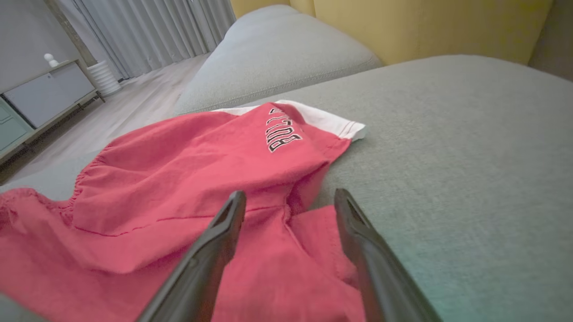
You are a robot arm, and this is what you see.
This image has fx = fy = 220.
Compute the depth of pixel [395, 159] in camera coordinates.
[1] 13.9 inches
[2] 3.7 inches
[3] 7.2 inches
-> [3] 7.2 inches
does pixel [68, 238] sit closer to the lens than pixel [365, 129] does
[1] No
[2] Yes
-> [2] Yes
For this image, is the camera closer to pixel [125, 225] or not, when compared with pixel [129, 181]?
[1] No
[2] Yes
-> [2] Yes
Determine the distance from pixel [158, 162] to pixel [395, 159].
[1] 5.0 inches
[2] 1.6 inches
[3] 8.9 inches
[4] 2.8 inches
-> [3] 8.9 inches
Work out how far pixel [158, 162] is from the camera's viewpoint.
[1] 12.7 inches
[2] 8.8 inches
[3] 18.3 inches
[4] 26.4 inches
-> [2] 8.8 inches
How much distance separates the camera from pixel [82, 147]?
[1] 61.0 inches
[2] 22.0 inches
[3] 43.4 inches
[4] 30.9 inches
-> [1] 61.0 inches
